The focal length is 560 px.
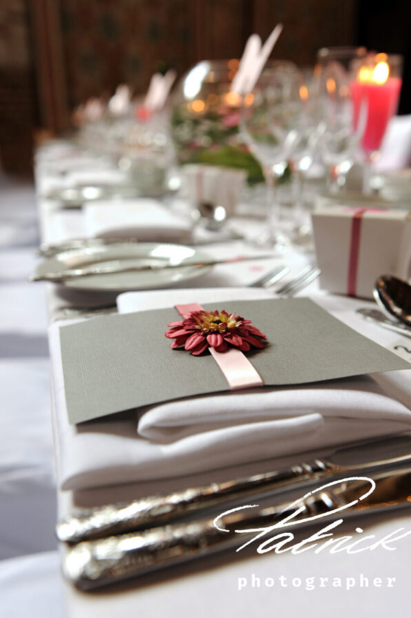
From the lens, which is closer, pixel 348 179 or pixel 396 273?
pixel 396 273

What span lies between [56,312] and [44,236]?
1.62 feet

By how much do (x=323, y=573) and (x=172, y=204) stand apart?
4.02ft

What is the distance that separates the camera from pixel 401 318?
0.56 metres

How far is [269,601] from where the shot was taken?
258 mm

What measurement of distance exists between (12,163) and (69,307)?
5.29 meters

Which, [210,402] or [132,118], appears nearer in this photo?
[210,402]

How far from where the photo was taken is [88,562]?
0.26 meters

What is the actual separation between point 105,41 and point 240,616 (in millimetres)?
6001

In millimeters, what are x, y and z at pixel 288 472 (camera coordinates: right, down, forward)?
(46, 91, 314)

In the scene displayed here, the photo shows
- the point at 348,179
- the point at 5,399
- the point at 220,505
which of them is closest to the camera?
the point at 220,505

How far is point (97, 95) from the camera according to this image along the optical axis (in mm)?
5571

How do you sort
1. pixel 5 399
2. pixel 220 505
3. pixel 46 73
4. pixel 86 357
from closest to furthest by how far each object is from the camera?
pixel 220 505, pixel 86 357, pixel 5 399, pixel 46 73

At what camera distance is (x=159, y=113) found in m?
2.04

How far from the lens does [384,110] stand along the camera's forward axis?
107cm

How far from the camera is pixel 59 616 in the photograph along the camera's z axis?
439 mm

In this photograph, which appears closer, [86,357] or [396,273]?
[86,357]

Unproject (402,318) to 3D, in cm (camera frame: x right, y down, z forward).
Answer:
(19, 1, 56)

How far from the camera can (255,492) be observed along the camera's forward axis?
11.8 inches

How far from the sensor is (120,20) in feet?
18.0

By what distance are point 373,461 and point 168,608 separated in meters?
0.15

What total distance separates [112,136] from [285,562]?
247cm

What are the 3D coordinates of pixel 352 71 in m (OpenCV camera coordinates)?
(0.29, -0.47, 1.11)
